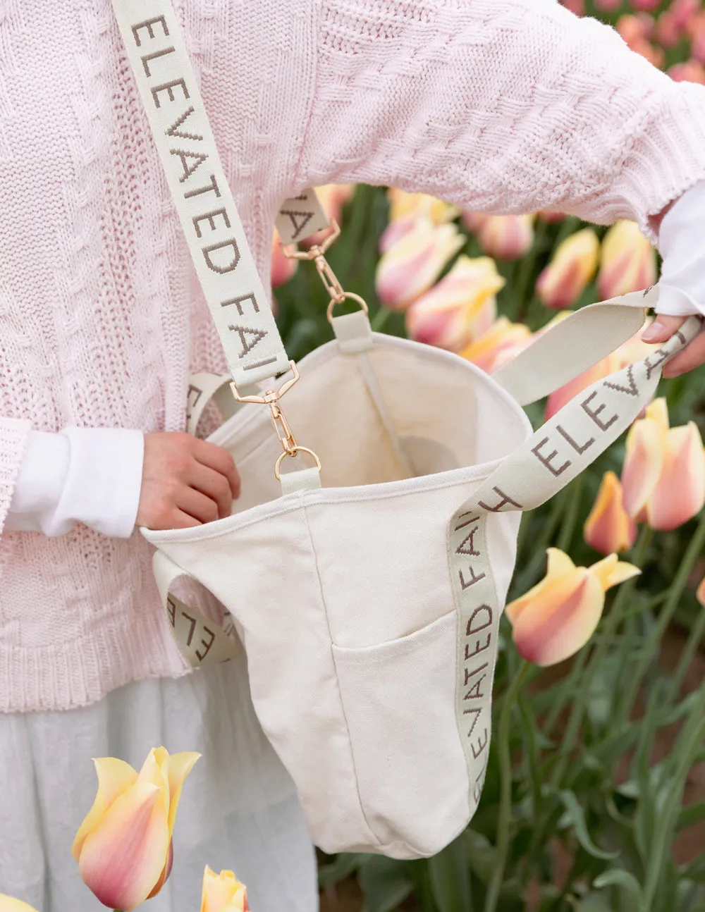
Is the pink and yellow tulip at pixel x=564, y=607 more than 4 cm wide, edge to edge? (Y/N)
Y
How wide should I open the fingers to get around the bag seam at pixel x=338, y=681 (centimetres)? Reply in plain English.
It's about 0.3 cm across.
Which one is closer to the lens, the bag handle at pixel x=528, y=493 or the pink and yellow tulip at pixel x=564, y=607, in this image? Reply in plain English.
That's the bag handle.
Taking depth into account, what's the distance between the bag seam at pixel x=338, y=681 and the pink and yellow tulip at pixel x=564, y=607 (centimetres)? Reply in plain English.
They're about 23.3 cm apart.
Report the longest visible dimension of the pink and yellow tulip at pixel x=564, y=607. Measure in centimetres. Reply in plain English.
Roughly 10.5 cm at its longest.
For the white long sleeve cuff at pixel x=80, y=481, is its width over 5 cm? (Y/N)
Y
